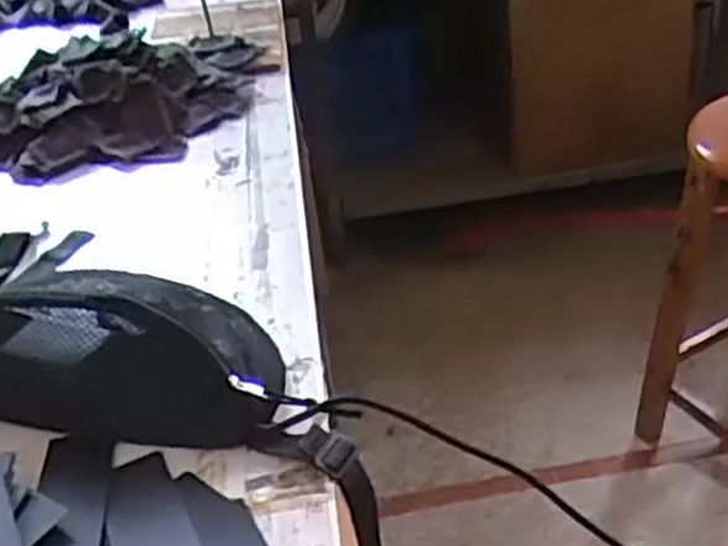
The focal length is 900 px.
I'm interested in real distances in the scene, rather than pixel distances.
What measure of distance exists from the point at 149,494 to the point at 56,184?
47.2cm

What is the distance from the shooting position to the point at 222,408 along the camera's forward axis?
0.596 meters

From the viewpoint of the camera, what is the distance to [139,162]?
96.4cm

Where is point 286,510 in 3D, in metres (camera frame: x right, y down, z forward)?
(-0.047, 0.144, 0.547)

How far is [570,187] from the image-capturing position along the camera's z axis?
2.101 m

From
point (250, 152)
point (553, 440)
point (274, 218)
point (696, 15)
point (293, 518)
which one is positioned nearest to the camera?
point (293, 518)

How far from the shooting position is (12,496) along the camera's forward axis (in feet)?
1.836

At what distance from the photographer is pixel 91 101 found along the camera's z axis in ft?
3.275

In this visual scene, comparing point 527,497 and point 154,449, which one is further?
point 527,497

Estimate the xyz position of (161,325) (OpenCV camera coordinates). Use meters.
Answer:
(-0.135, 0.035, 0.611)

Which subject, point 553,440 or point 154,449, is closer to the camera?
point 154,449

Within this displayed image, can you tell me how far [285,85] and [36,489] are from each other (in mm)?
629

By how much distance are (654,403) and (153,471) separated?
44.24 inches

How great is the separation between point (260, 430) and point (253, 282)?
0.629 ft

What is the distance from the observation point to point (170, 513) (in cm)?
54.8

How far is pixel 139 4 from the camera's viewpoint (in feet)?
4.560

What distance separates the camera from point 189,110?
103.1 centimetres

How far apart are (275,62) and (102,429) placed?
650 mm

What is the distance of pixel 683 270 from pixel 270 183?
701 millimetres

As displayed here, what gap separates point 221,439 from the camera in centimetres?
59.5

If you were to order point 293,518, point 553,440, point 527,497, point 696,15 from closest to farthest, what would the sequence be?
point 293,518
point 527,497
point 553,440
point 696,15

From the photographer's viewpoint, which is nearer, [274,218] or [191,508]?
[191,508]

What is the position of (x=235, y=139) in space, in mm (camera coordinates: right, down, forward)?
(-137, -143, 974)
